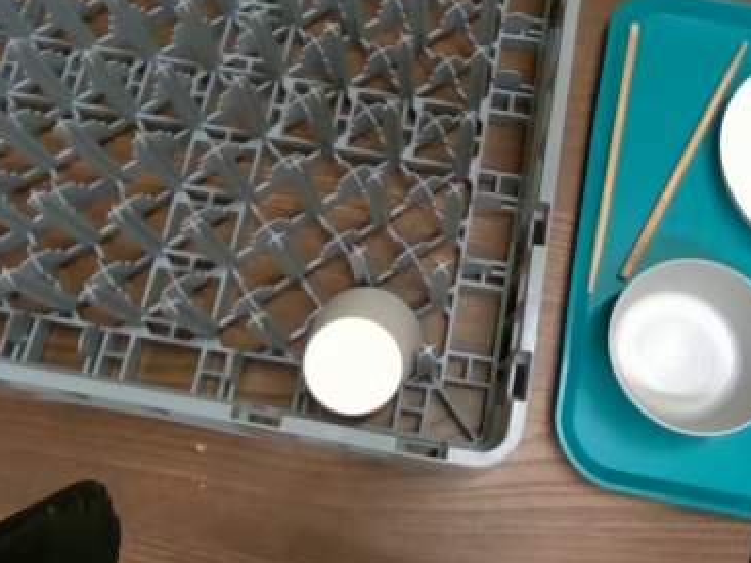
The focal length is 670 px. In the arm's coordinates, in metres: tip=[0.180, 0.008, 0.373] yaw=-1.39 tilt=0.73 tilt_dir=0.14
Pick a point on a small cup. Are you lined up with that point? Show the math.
Small cup: at (365, 336)
Going straight down, the gripper lands at: (411, 482)
Offset right in the picture ≈ -0.028 m
Offset up in the picture ≈ 0.080 m
Picture right, in the arm's axes = (cos(yaw), sin(yaw)) = (cos(-1.39), sin(-1.39)) = (0.180, -0.984)
Picture up, in the arm's axes = (-sin(yaw), cos(yaw)) = (0.984, 0.180)
Move = offset right · picture right + offset up · picture up = -0.028 · (0.180, -0.984) + 0.080 · (0.984, 0.180) = (0.074, 0.042) m
New position = tip + move = (0.180, 0.008) + (0.074, 0.042) = (0.254, 0.050) m
Length of the move = √(0.074² + 0.042²) = 0.085 m
Lined up (within 0.02 m)? 0.085 ≥ 0.02, so no
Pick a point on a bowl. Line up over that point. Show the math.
Bowl: at (696, 336)
Going straight down, the gripper lands at: (411, 482)
Offset right in the picture ≈ 0.206 m
Offset up in the picture ≈ 0.106 m
Picture right, in the arm's axes = (cos(yaw), sin(yaw)) = (cos(-1.39), sin(-1.39)) = (0.180, -0.984)
Picture up, in the arm's axes = (-sin(yaw), cos(yaw)) = (0.984, 0.180)
Move = offset right · picture right + offset up · picture up = 0.206 · (0.180, -0.984) + 0.106 · (0.984, 0.180) = (0.141, -0.184) m
New position = tip + move = (0.180, 0.008) + (0.141, -0.184) = (0.321, -0.176) m
Length of the move = √(0.141² + (-0.184)²) = 0.232 m
Lined up before moving (within 0.02 m)? 0.232 ≥ 0.02, so no
